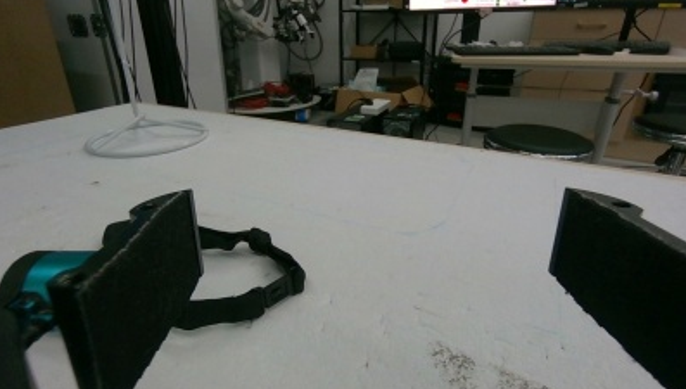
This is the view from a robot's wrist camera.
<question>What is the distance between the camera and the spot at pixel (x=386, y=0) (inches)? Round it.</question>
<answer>Its depth is about 119 inches.</answer>
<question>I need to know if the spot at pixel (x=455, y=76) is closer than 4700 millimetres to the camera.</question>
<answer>Yes</answer>
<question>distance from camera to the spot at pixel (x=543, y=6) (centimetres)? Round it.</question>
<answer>Close to 153 centimetres.</answer>
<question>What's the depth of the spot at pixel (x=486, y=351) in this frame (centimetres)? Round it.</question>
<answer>17 centimetres from the camera.</answer>
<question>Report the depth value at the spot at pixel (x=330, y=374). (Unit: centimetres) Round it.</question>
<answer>16 centimetres or so.</answer>
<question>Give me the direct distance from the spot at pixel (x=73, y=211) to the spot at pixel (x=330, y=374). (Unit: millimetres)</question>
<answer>Around 250 millimetres, point to point.</answer>
